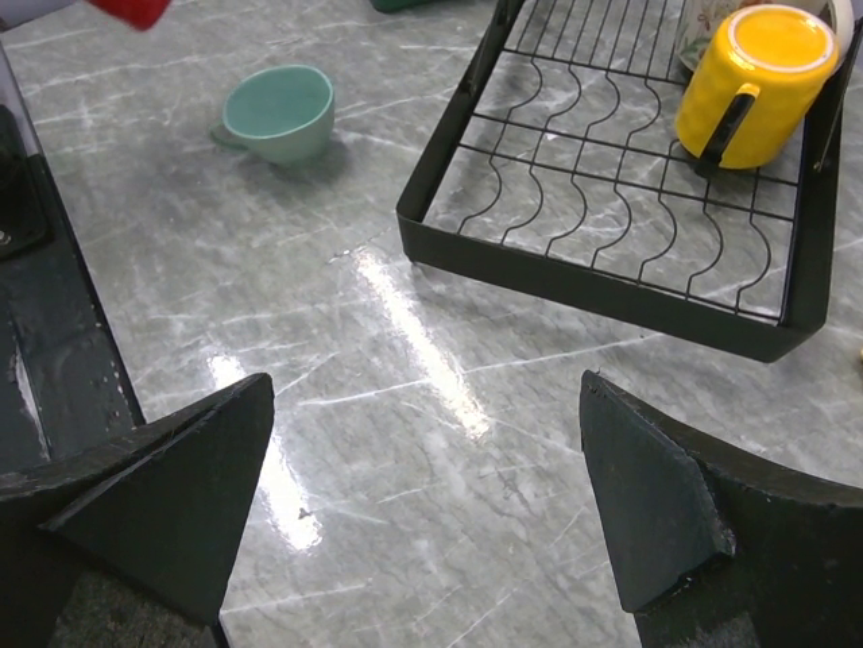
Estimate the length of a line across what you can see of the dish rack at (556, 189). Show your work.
True size ≈ 29.2 cm
Edges: (428, 144), (835, 195)
Size in the image = √((835 − 428)² + (195 − 144)²) = 410 px
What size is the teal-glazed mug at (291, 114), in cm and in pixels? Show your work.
True size ≈ 9.4 cm
Edges: (230, 93), (332, 128)
Size in the image = √((332 − 230)² + (128 − 93)²) = 108 px
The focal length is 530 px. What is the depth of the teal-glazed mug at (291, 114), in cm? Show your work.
Distance from the camera = focal length × true size / size in the image = 530 × 9.4 / 108 = 46.1 cm
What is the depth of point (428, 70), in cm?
53.5
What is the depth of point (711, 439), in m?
0.096
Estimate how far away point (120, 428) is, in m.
0.390
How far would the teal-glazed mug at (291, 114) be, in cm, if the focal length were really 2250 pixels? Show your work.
Distance from the camera = focal length × true size / size in the image = 2250 × 9.4 / 108 = 195.8 cm
